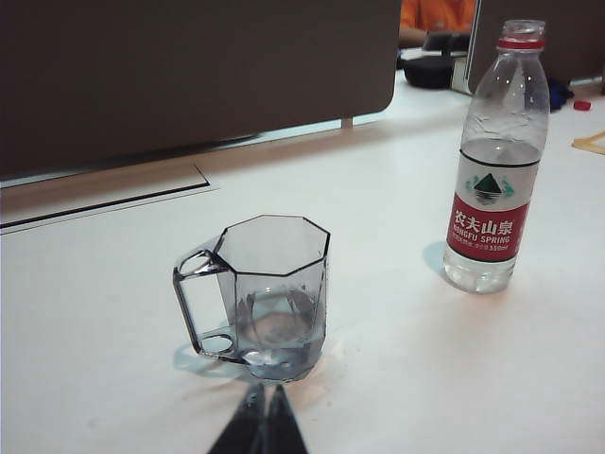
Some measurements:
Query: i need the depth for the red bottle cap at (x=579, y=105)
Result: 0.938 meters
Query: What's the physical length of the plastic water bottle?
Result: 0.228 meters
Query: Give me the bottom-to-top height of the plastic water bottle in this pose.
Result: 0.221 meters
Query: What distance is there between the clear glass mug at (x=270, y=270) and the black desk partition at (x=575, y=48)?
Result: 1.073 meters
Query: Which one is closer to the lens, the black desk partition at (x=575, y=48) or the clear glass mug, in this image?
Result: The clear glass mug
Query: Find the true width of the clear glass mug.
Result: 0.100 meters
